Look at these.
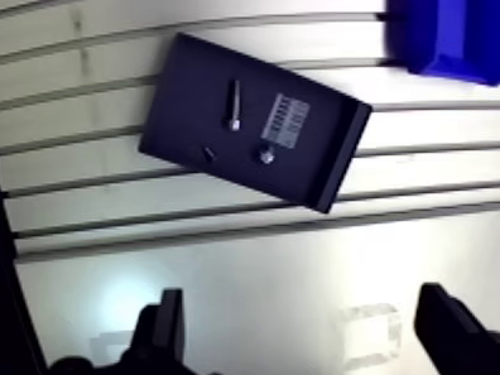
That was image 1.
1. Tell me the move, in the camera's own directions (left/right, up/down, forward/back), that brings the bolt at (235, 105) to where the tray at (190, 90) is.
4.6 cm left, 1.7 cm up and 0.3 cm forward.
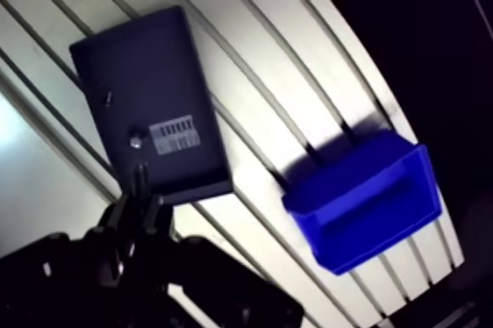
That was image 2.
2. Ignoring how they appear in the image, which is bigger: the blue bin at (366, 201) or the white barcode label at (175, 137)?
The blue bin.
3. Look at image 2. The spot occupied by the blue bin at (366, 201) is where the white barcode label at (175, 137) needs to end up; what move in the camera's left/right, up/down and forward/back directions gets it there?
24.4 cm right, 7.7 cm down and 2.6 cm forward.
